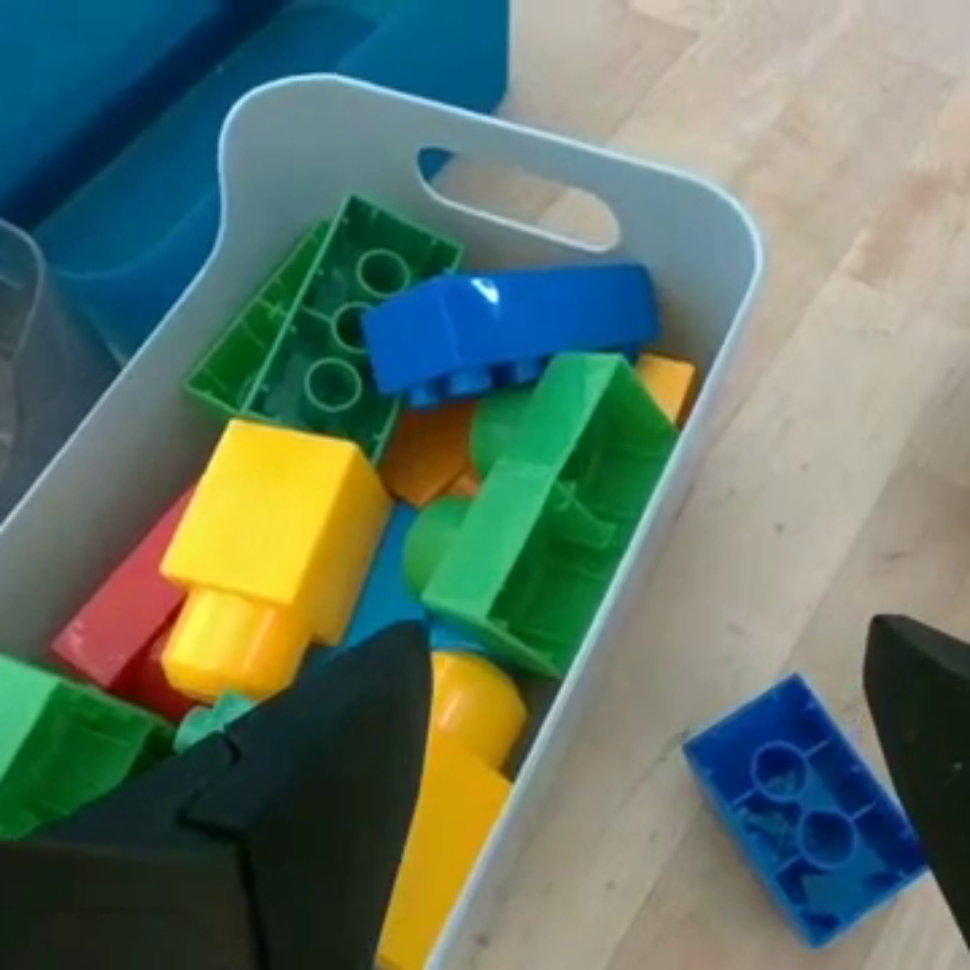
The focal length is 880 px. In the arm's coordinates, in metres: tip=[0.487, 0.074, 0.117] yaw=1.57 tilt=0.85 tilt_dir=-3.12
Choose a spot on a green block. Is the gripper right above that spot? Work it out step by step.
Green block: at (41, 742)
Where the gripper would land: (620, 804)
Offset right in the picture ≈ -0.112 m
Offset up in the picture ≈ 0.003 m
Picture right, in the arm's axes = (cos(yaw), sin(yaw)) = (cos(1.57), sin(1.57)) = (0.001, 1.000)
Picture up, in the arm's axes = (-sin(yaw), cos(yaw)) = (-1.000, 0.001)
Move = offset right × picture right + offset up × picture up = -0.112 × (0.001, 1.000) + 0.003 × (-1.000, 0.001) = (-0.003, -0.112) m
Goal = tip + move = (0.487, 0.074) + (-0.003, -0.112) = (0.484, -0.038) m
Length of the move = √((-0.003)² + (-0.112)²) = 0.112 m
Lined up (within 0.02 m)? 0.112 ≥ 0.02, so no
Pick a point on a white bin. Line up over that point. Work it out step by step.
White bin: at (327, 136)
Where the gripper would land: (620, 804)
Offset right in the picture ≈ -0.069 m
Offset up in the picture ≈ 0.148 m
Picture right, in the arm's axes = (cos(yaw), sin(yaw)) = (cos(1.57), sin(1.57)) = (0.001, 1.000)
Picture up, in the arm's axes = (-sin(yaw), cos(yaw)) = (-1.000, 0.001)
Move = offset right × picture right + offset up × picture up = -0.069 × (0.001, 1.000) + 0.148 × (-1.000, 0.001) = (-0.148, -0.069) m
Goal = tip + move = (0.487, 0.074) + (-0.148, -0.069) = (0.339, 0.005) m
Length of the move = √((-0.148)² + (-0.069)²) = 0.163 m
Lined up to begin with (within 0.02 m)? 0.163 ≥ 0.02, so no
